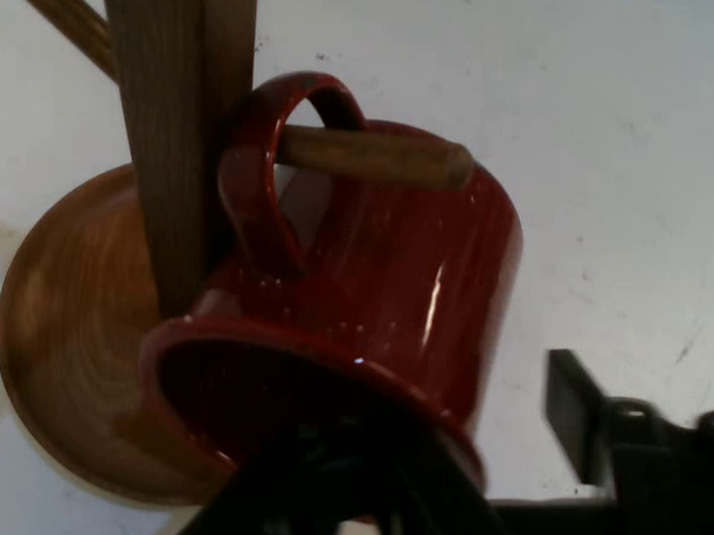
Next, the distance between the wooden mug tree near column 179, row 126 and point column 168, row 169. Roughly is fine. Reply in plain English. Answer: Somewhere around 2 cm.
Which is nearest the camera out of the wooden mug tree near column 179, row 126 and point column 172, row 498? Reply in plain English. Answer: The wooden mug tree near column 179, row 126 is closer.
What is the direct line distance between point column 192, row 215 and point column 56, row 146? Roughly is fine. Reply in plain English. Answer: Best guess: 17 cm.
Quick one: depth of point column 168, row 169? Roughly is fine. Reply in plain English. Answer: Its depth is about 18 cm.
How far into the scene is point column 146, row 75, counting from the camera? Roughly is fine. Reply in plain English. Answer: About 15 cm.
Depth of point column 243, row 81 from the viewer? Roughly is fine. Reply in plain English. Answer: Somewhere near 16 cm.
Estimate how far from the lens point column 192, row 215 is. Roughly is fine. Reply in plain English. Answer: 19 cm from the camera.
